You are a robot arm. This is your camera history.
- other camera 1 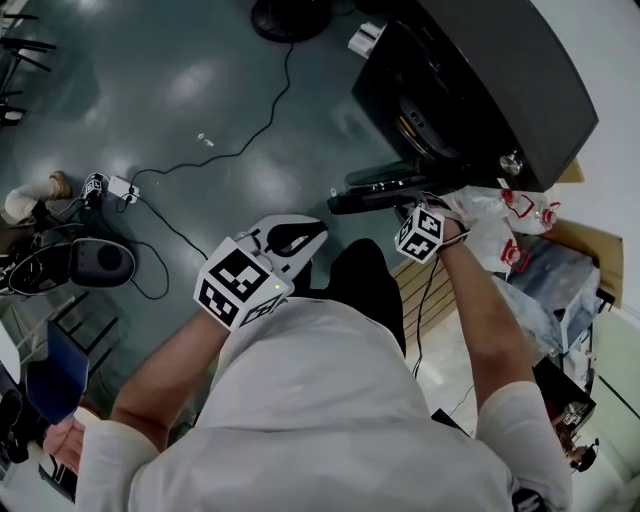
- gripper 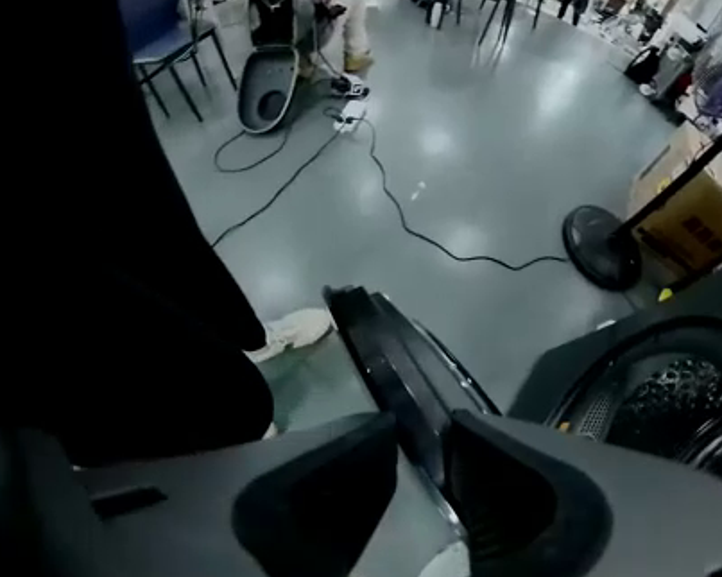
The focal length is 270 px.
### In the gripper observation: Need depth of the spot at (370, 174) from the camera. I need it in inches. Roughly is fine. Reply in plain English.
It's 42 inches away.

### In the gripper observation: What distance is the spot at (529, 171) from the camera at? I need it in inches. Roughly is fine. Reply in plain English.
Somewhere near 41 inches.

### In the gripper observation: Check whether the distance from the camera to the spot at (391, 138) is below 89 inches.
Yep.

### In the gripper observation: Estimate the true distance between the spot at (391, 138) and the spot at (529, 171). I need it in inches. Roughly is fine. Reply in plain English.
My estimate is 26 inches.

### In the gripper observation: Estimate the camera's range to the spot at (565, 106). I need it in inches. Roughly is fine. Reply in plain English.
That's 49 inches.

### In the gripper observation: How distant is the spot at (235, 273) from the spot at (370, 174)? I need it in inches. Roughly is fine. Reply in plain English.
I get 25 inches.

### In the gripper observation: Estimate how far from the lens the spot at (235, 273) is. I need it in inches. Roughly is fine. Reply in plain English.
It's 38 inches away.

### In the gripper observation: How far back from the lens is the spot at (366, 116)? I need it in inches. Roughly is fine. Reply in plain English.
About 48 inches.

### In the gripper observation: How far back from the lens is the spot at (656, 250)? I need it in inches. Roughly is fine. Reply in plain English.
Close to 31 inches.

